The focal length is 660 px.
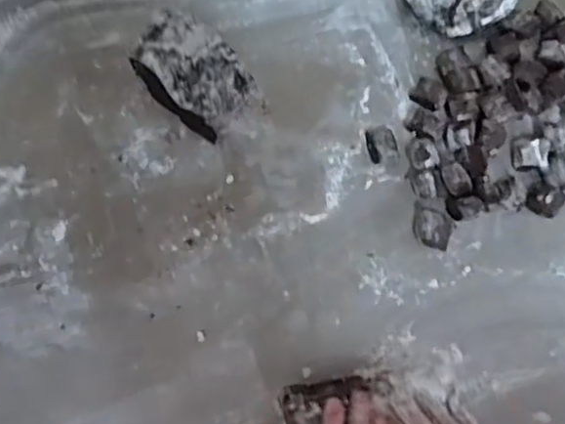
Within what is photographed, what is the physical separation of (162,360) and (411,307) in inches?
9.22

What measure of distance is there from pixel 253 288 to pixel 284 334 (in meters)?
0.050

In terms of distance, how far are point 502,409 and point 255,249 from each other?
0.857 ft

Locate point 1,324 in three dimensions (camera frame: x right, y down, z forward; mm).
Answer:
(-261, 103, 611)

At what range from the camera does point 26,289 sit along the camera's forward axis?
2.028ft

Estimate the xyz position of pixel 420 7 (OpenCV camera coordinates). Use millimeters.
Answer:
(142, -214, 685)

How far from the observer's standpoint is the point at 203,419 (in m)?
0.597

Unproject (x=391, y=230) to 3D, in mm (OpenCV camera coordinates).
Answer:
(104, 16, 648)

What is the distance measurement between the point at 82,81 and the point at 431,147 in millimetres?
362

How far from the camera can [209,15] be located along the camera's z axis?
2.261 ft

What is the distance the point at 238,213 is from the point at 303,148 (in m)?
0.094

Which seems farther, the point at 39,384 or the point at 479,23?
the point at 479,23

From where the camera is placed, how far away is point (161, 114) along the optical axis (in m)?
0.665

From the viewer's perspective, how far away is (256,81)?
26.66 inches

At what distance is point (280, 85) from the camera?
26.79 inches

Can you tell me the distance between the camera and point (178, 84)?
625 millimetres

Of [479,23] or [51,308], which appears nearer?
[51,308]

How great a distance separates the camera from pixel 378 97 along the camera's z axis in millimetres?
684

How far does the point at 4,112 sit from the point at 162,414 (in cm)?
33.8

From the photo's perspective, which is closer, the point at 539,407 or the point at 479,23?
the point at 539,407

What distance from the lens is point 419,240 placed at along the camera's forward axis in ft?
2.121
